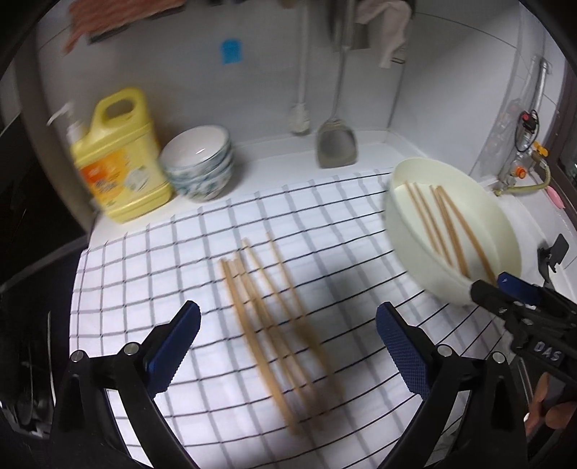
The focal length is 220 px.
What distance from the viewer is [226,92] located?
315 millimetres

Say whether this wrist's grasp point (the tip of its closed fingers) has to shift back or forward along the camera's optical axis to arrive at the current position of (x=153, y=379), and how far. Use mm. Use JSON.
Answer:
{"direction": "back", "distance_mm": 75}

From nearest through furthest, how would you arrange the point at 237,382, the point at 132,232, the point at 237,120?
the point at 237,382, the point at 132,232, the point at 237,120

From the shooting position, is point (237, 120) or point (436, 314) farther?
point (237, 120)

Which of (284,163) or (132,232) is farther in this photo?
(284,163)

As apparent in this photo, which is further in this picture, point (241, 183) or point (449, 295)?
point (241, 183)

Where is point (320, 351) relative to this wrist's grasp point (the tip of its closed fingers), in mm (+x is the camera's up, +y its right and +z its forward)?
(-89, 36, 96)

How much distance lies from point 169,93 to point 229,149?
0.155 metres

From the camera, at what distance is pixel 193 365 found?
20.7 cm

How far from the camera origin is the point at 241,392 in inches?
7.60

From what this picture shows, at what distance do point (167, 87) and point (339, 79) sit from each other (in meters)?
0.333

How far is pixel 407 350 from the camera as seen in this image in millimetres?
72

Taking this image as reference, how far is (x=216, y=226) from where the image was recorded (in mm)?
322

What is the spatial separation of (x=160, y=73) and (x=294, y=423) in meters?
0.513

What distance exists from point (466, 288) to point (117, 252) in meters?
0.501

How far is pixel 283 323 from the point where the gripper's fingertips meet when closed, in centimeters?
13.2

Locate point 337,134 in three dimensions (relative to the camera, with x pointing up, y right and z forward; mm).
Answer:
(203, 92, 378)

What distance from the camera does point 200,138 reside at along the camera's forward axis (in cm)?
32.6

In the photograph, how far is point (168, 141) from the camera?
334 millimetres

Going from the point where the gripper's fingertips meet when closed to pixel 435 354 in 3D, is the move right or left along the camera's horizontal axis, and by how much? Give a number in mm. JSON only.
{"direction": "right", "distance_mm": 55}

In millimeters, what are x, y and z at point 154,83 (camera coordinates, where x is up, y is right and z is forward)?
(258, -219, 243)

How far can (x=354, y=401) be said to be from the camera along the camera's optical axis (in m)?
0.189

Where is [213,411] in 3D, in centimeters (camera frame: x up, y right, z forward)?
(-18.4, -8.1, 17.6)

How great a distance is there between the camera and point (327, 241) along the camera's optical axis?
319 millimetres

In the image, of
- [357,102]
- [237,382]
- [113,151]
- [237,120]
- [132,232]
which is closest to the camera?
[237,382]

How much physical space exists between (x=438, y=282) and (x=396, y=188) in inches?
7.98

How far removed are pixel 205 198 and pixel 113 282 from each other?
0.672 feet
